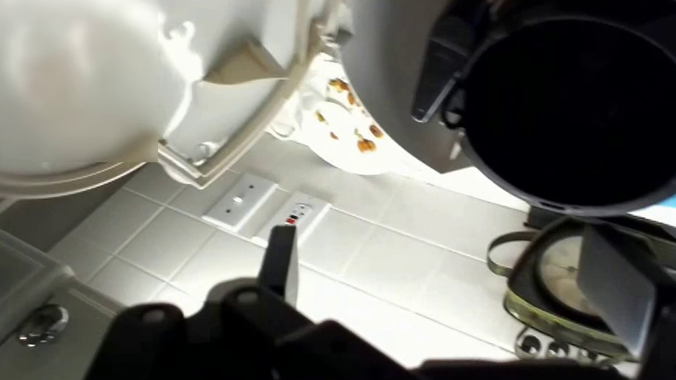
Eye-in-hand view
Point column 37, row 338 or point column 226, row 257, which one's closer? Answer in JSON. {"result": "point column 37, row 338"}
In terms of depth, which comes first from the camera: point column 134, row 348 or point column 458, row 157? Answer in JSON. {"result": "point column 134, row 348"}
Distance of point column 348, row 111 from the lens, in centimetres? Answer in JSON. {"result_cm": 79.7}
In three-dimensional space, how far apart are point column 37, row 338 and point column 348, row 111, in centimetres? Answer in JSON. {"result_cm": 54.2}
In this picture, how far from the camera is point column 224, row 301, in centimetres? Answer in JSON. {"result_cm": 11.5}
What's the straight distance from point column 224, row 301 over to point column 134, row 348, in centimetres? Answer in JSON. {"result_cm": 2.1}
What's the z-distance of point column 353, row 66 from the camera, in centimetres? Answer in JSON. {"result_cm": 34.4}
